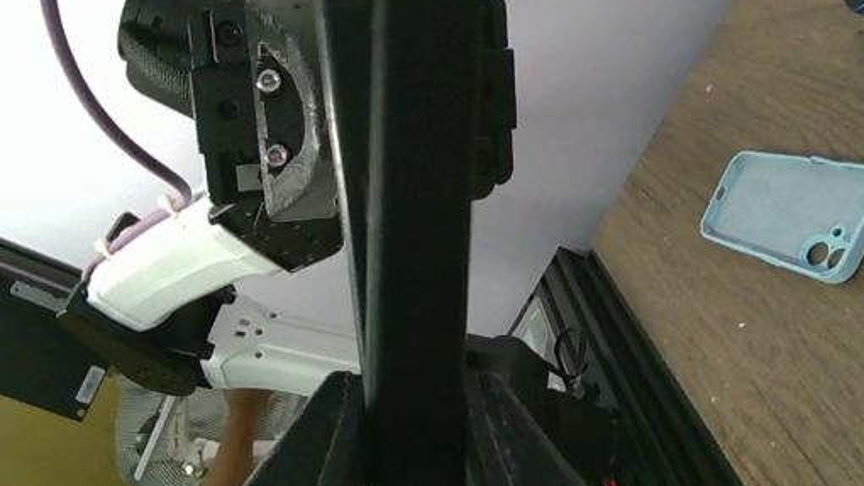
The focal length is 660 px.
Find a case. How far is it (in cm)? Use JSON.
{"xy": [803, 214], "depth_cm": 44.1}
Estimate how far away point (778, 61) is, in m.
0.54
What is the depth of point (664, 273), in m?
0.58
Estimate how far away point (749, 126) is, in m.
0.55
